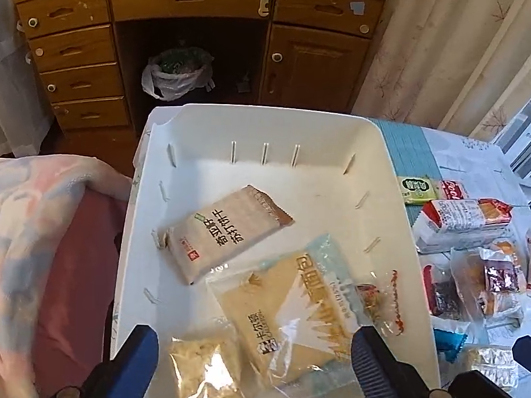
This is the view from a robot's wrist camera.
- How far from the white bin @ (405, 227) is the large glossy bread bag @ (296, 312)? No need to be exact. Reply in plain English.
- Somewhere around 12cm.
- Which is further off, the white bin or the flat paper-look cracker pack? Reply in plain English.
- The flat paper-look cracker pack.
- Determine the distance from the flat paper-look cracker pack @ (224, 233) to the small crinkly red-edged sachet @ (378, 299). No need to be exact. Reply in plain English.
- Roughly 16cm.
